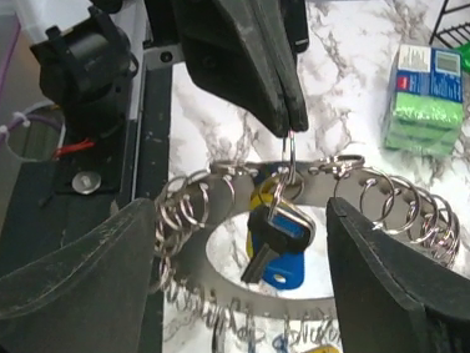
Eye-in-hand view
[INFO] width across the green sponge pack @ (423, 120): 8 cm
[INFO] depth to the green sponge pack @ (423, 120): 52 cm
